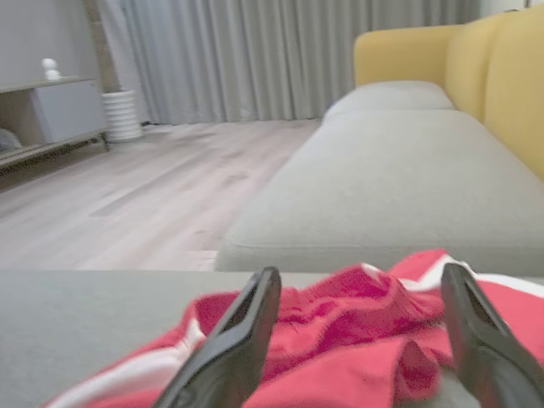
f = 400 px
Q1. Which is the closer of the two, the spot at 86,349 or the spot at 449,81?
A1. spot at 86,349

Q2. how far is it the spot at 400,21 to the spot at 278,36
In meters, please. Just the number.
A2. 1.0

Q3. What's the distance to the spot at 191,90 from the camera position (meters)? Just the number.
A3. 3.9

